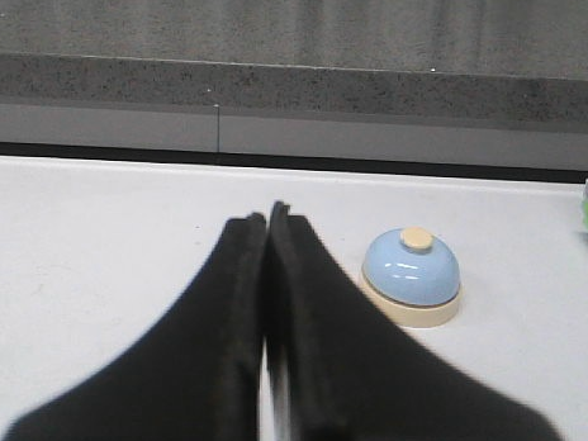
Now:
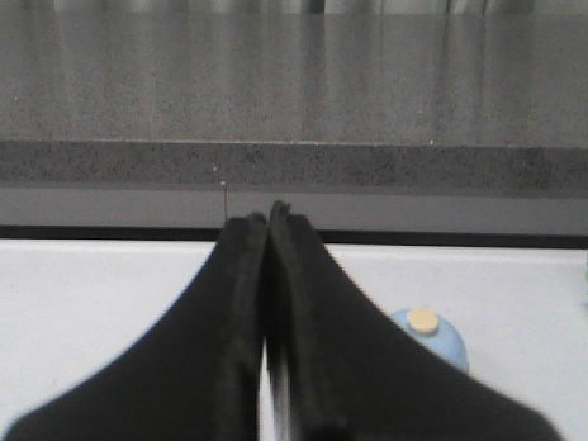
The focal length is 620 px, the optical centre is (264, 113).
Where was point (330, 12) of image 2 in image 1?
out of view
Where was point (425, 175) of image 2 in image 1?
[424, 103]
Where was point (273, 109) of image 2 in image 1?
[270, 34]
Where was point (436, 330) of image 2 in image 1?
[430, 248]
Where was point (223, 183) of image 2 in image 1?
[217, 105]
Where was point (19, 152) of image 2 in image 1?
[6, 65]
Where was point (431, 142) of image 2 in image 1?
[432, 70]
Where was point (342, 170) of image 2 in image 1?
[340, 95]
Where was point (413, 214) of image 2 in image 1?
[409, 144]
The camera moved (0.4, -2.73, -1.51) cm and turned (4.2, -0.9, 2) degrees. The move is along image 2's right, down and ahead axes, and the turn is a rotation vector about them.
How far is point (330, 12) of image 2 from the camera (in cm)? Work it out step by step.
Match in image 1: out of view, so can't triangulate
Depth by eye ≈ 113.9 cm
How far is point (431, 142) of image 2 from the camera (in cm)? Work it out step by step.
Match in image 1: (432, 70)
Lens distortion: small
Corrected for the turn = (432, 70) rotated by (-4.2, 0.9, -2) degrees = (441, 109)
Parallax in y = 109 - 142 = -33 px
Pixels from centre = 109 - 113 = -4 px
Depth = (focal length × move down - pixels from centre × move ahead) / parallax = (620 × (-2.73) - (-4) × (-1.51)) / (-33) = (-1692.6 - 6.04) / (-33) = -1698.64 / (-33) = 51.5 cm
